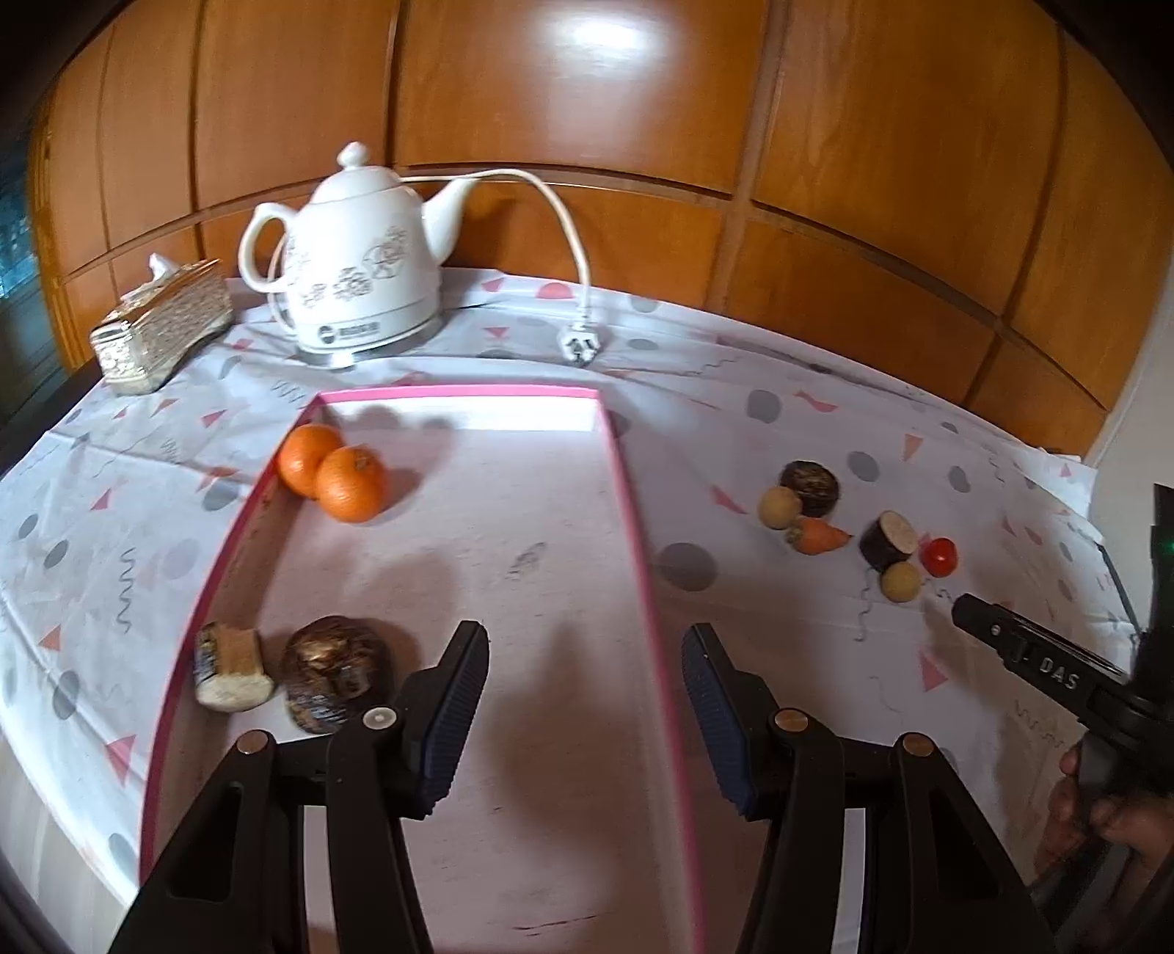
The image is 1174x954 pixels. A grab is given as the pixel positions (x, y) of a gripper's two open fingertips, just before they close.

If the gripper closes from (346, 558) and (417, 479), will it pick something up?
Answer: No

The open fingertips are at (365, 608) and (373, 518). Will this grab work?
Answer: No

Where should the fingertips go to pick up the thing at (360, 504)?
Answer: [[287, 522], [426, 478]]

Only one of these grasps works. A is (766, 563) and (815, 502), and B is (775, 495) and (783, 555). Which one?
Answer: B

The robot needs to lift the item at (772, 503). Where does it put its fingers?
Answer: [[742, 491], [845, 569]]

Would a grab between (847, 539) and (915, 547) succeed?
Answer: Yes

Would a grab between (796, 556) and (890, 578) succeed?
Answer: No

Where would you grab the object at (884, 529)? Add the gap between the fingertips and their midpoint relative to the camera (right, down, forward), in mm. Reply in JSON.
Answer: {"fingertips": [[855, 554], [921, 561]], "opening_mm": 68, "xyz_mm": [199, 30, 242]}

